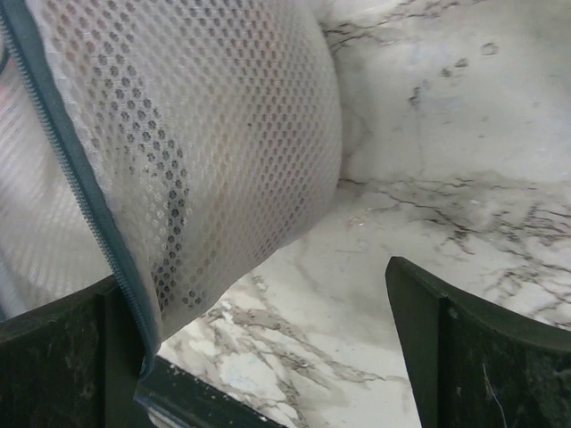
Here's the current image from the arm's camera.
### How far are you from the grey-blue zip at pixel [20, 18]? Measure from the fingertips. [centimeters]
Around 10.4 cm

